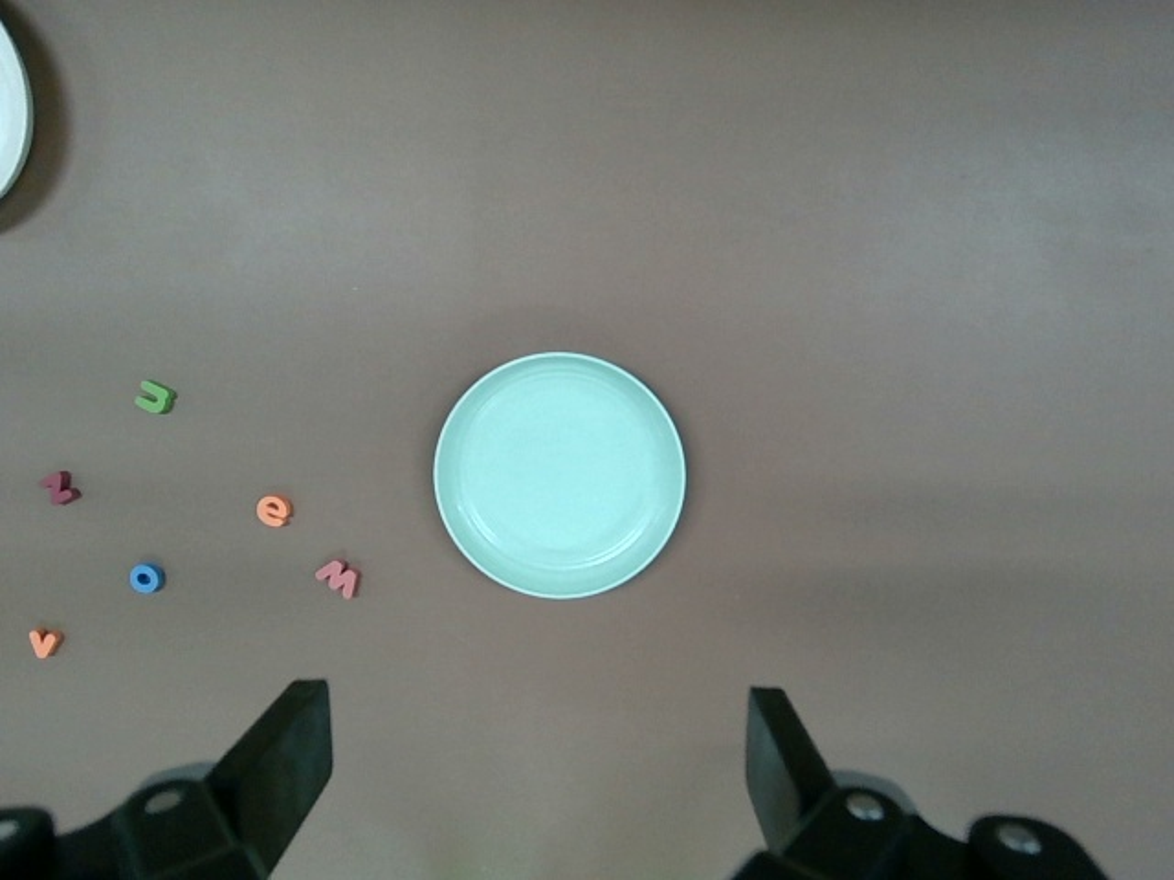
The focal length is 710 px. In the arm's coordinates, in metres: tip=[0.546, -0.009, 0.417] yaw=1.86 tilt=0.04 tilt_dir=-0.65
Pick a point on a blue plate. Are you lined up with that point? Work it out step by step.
Blue plate: at (560, 457)
Spot straight below the gripper: (591, 444)
Gap right in the image ≈ -0.025 m
Gap up in the image ≈ -0.011 m
Image right, in the arm's axes = (cos(yaw), sin(yaw)) = (cos(1.86), sin(1.86)) = (-0.285, 0.958)
Image up, in the arm's axes = (-sin(yaw), cos(yaw)) = (-0.958, -0.285)
Move = gap right · image right + gap up · image up = -0.025 · (-0.285, 0.958) + (-0.011) · (-0.958, -0.285) = (0.018, -0.021) m
Goal = tip + move = (0.546, -0.009) + (0.018, -0.021) = (0.564, -0.030) m
Length of the move = √(0.018² + (-0.021)²) = 0.028 m
Lined up (within 0.02 m)? 0.028 ≥ 0.02, so no
